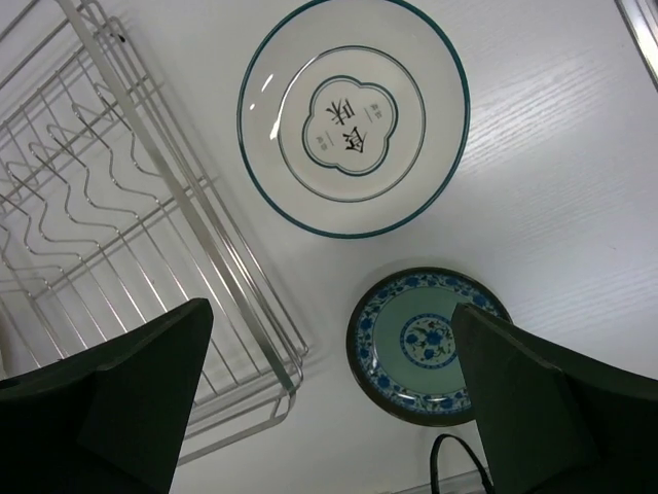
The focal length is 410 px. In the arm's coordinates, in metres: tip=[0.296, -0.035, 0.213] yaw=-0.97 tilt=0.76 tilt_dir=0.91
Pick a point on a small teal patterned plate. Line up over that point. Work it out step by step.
Small teal patterned plate: pixel (403, 359)
Where the gripper would land: (402, 241)
Error right in the picture ≈ 0.002 m
Error up in the picture ≈ -0.113 m
Picture right, in the arm's axes = (cos(yaw), sin(yaw)) = (cos(-0.97), sin(-0.97)) = (0.565, -0.825)
Picture up, in the arm's axes = (-sin(yaw), cos(yaw)) = (0.825, 0.565)
Move = error right * picture right + error up * picture up = 0.002 * (0.565, -0.825) + (-0.113) * (0.825, 0.565) = (-0.092, -0.065) m
Target = tip + move = (0.296, -0.035) + (-0.092, -0.065) = (0.204, -0.100) m
Length of the move = sqrt((-0.092)^2 + (-0.065)^2) = 0.113 m
Lined up before the move (within 0.02 m)? 0.113 >= 0.02, so no
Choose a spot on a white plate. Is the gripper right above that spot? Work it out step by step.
White plate: pixel (355, 107)
Where the gripper would land: (402, 241)
Error right in the picture ≈ -0.044 m
Error up in the picture ≈ 0.118 m
Picture right, in the arm's axes = (cos(yaw), sin(yaw)) = (cos(-0.97), sin(-0.97)) = (0.565, -0.825)
Picture up, in the arm's axes = (-sin(yaw), cos(yaw)) = (0.825, 0.565)
Move = error right * picture right + error up * picture up = -0.044 * (0.565, -0.825) + 0.118 * (0.825, 0.565) = (0.072, 0.103) m
Target = tip + move = (0.296, -0.035) + (0.072, 0.103) = (0.368, 0.068) m
Length of the move = sqrt(0.072^2 + 0.103^2) = 0.126 m
Lined up (within 0.02 m)? 0.126 >= 0.02, so no
